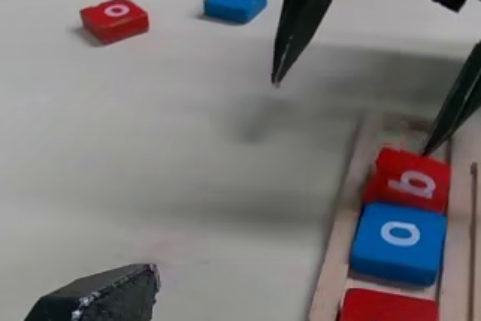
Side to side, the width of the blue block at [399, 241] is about 0.033 m.
